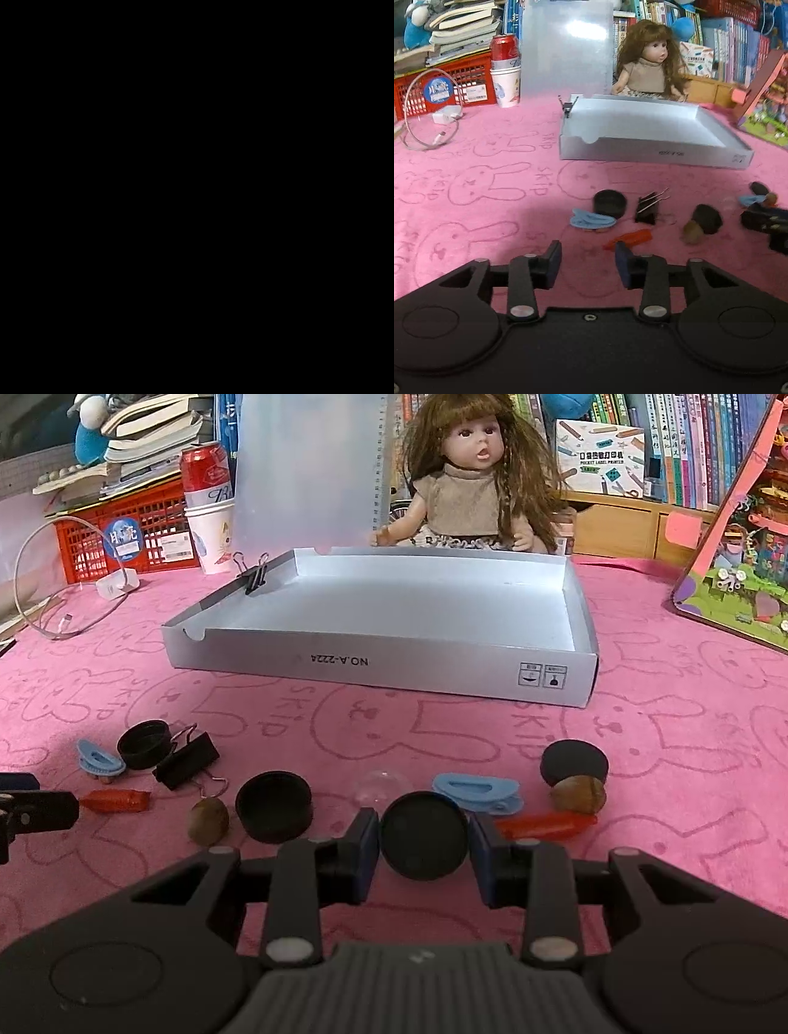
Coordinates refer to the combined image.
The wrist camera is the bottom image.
Question: Work out how far the black round cap at (424, 836) is from the camera's viewpoint. Use a full sentence.
Answer: The depth of the black round cap at (424, 836) is 13.1 cm.

Question: How far from the camera would you say pixel (132, 639) is? Use a full sentence.
Answer: Relative to the camera, pixel (132, 639) sits at a depth of 38.7 cm.

Question: Estimate the camera's range to pixel (762, 674). Use a full sentence.
Answer: In camera coordinates, pixel (762, 674) has a depth of 27.3 cm.

Question: is pixel (562, 647) nearer to camera compared to pixel (727, 752)
Answer: No.

Question: Tell me the distance from the viewpoint to pixel (722, 434). Use a full sentence.
Answer: In camera coordinates, pixel (722, 434) has a depth of 40.3 cm.

